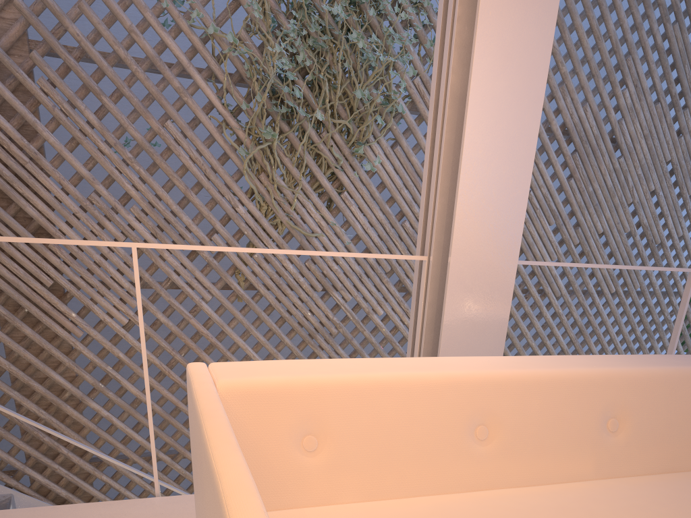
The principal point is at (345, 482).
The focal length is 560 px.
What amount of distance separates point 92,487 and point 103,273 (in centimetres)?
92

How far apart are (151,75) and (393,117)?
1.66 m

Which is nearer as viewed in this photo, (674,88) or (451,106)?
(451,106)

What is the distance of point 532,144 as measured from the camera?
1.01 metres

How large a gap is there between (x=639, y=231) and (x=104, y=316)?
14.1 ft

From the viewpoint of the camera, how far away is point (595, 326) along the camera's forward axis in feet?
11.0

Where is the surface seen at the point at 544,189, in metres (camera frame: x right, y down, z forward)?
(1.02, -1.50, 2.84)

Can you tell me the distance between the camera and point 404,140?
8.09ft

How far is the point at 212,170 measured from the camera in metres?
2.26

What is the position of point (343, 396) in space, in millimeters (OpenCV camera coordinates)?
(-3, -107, 693)

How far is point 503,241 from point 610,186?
8.24 ft

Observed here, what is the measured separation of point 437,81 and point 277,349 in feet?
5.54

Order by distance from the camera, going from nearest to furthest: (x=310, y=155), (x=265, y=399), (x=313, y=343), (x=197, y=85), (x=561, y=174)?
(x=265, y=399) < (x=197, y=85) < (x=310, y=155) < (x=313, y=343) < (x=561, y=174)

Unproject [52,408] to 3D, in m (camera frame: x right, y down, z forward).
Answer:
(-1.24, -0.31, 2.36)

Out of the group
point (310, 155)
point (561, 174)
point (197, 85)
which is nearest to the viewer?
point (197, 85)

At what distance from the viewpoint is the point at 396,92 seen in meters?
2.36

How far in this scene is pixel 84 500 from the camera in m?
2.59

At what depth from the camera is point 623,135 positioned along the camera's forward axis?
2.92m

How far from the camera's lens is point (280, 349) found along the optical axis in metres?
2.66

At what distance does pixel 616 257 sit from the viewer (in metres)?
3.21

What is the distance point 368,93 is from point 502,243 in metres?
1.55

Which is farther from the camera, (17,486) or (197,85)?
(17,486)

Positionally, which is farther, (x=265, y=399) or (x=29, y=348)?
(x=29, y=348)
